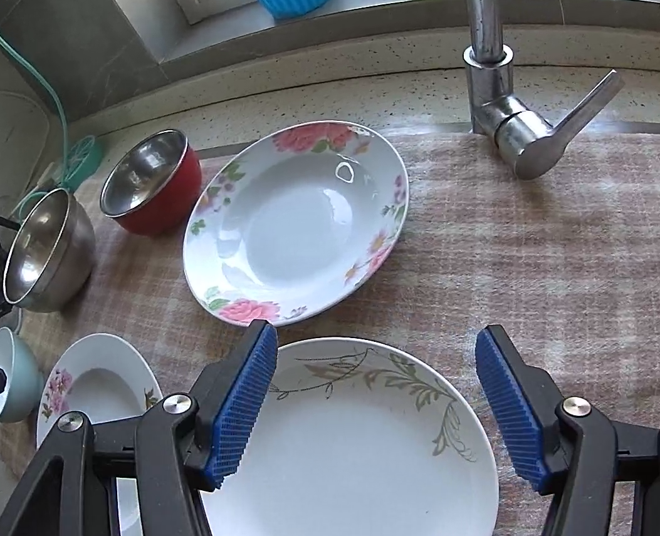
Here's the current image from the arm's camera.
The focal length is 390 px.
depth from camera for the grey-green sprig at (448, 430)
In centimetres, please. Answer in a sentence.
=> The grey-green sprig at (448, 430) appears at a camera distance of 19.1 cm.
distance camera the surface at (245, 213)
In centimetres, please. Answer in a sentence.
=> The photo places the surface at (245, 213) at a depth of 32.2 cm.
Check which of the surface at (636, 94) and the surface at (233, 150) is farther from the camera. Answer in a sentence.
=> Between the surface at (636, 94) and the surface at (233, 150), the more distant from the lens is the surface at (233, 150).
how far is the grey-green sprig at (448, 430) from the surface at (192, 1) in real life
In centimetres, please. Answer in a sentence.
=> The surface at (192, 1) and the grey-green sprig at (448, 430) are 64.2 cm apart.
distance camera the surface at (290, 208)
In centimetres, please. Answer in a sentence.
=> The camera sees the surface at (290, 208) at a depth of 31.5 cm.
distance from the surface at (245, 213) to the surface at (157, 301)? In centimetres, please. Answer in a sentence.
=> The distance of the surface at (245, 213) from the surface at (157, 301) is about 11.3 cm.
Camera-to-surface at (192, 286) range? In centimetres, please. Answer in a sentence.
=> Seen from the camera, the surface at (192, 286) lies at a depth of 26.9 cm.
